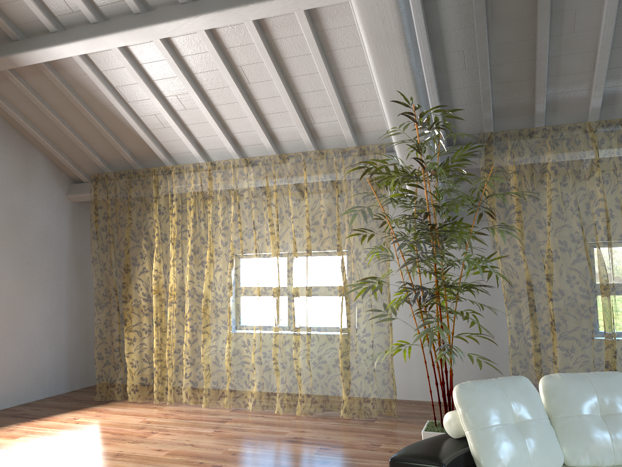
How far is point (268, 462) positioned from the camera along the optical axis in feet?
12.6

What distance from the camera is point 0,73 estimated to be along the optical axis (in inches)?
206

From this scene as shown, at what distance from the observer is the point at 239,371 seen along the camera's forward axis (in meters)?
13.9

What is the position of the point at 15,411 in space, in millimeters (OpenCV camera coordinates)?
(-3024, 1824, 5513)

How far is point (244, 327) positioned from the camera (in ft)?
42.7

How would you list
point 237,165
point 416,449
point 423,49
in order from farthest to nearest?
point 237,165
point 423,49
point 416,449

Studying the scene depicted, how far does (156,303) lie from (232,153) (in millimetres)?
19064

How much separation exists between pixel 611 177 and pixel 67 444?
29.8 feet

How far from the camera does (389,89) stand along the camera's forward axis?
3.93 meters

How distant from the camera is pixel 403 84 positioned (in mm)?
3870

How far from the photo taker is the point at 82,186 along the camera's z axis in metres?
6.58

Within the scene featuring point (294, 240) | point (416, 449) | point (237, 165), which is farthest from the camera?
point (294, 240)

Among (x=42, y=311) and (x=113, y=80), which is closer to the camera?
(x=113, y=80)

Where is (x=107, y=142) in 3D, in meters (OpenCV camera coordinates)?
(-2.24, -1.00, 5.95)

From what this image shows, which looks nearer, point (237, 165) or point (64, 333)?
point (64, 333)

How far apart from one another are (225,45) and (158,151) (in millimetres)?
1755

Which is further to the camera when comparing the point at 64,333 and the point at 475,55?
the point at 64,333

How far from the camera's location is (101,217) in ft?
54.0

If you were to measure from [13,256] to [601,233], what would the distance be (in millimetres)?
9179

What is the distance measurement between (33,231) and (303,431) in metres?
3.84

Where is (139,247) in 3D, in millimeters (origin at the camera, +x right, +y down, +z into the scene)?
(-5101, 406, 16014)

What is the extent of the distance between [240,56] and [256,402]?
10140 mm

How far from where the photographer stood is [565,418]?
8.56ft
